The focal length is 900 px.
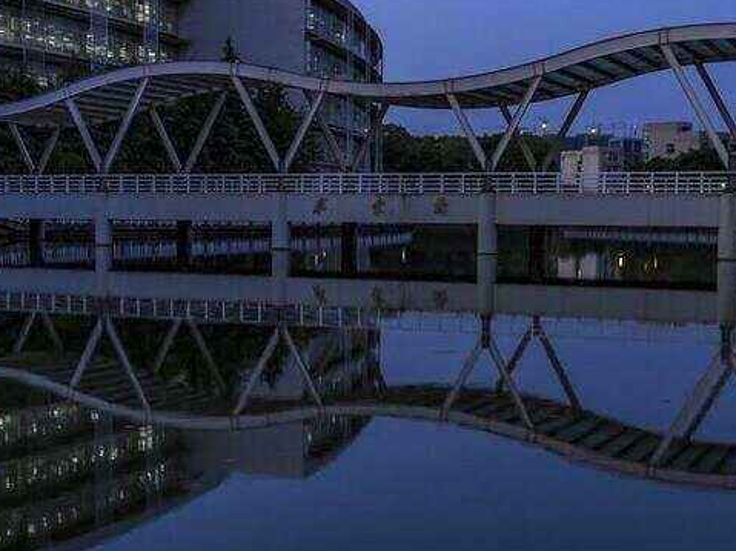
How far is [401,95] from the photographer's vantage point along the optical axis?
34098 mm

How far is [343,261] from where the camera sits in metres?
35.5

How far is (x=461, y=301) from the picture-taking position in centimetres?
2378

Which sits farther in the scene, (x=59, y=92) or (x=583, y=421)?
(x=59, y=92)

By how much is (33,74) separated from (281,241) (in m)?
44.2

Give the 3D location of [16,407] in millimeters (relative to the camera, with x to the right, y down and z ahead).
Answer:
(-4635, 1698, 12274)

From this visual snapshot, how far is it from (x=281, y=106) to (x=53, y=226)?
16673 mm

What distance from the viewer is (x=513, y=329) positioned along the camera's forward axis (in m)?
19.1

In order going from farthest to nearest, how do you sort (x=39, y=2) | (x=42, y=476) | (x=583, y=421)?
(x=39, y=2) > (x=583, y=421) > (x=42, y=476)

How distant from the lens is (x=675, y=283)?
2827 centimetres

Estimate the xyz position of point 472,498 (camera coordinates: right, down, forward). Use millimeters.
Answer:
(1012, 2099, 8898)

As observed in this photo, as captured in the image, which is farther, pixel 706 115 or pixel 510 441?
pixel 706 115

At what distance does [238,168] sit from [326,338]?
4113 cm

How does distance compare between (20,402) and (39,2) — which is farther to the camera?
(39,2)

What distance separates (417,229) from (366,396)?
4916 centimetres

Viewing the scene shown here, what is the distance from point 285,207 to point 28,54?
4560cm

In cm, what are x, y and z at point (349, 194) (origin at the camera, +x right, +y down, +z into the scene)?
(-66, -310, 3336)

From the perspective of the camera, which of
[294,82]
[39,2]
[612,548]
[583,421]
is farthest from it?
[39,2]

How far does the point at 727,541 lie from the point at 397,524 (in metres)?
2.79

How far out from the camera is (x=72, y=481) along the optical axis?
9290 mm

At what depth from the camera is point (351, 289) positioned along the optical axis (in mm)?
26694

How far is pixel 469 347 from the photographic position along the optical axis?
16982 mm

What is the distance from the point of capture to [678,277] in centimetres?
3034
